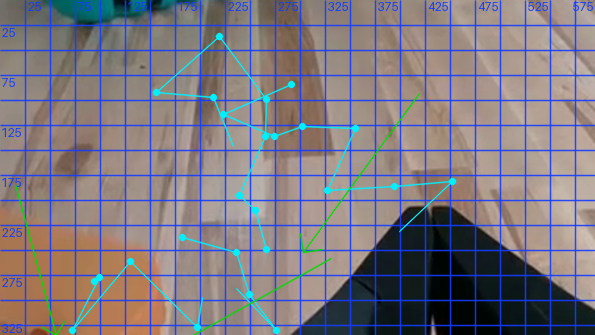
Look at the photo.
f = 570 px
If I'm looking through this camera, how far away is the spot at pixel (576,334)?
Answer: 5.8 centimeters.
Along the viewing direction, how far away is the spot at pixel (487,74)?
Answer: 43.2 centimeters.
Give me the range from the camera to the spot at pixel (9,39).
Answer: 46.3 centimeters.
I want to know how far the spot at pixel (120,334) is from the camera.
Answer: 24.1 centimeters.
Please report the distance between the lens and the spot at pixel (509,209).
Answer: 32.1 centimeters.
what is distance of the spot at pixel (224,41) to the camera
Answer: 46.8 centimeters.
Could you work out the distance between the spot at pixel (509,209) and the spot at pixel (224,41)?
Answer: 26.7 centimeters.
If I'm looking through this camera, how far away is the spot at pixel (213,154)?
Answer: 35.9 centimeters.
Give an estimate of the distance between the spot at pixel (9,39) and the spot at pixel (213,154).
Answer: 21.8 centimeters.
